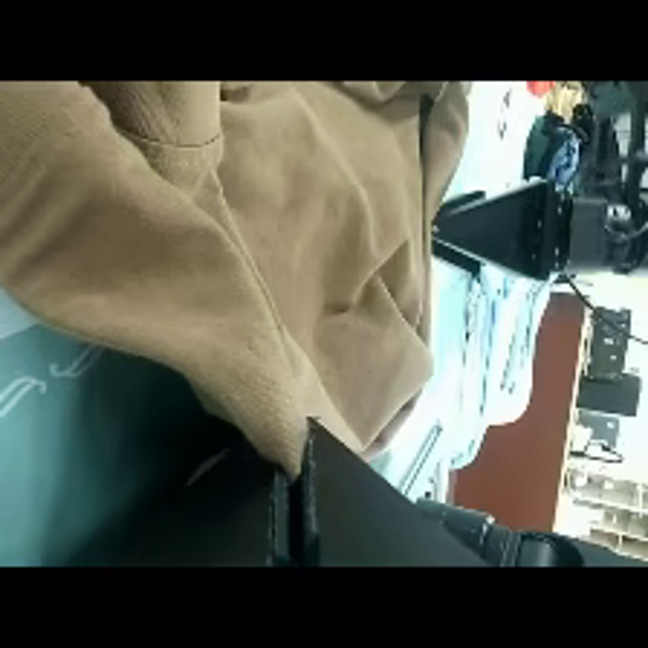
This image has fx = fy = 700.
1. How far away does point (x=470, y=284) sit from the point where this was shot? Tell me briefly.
83.6 cm or so.
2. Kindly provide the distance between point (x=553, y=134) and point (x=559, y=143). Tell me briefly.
About 2.1 cm, straight-line.
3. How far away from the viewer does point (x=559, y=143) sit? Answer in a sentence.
Point (x=559, y=143) sits about 125.7 cm away.
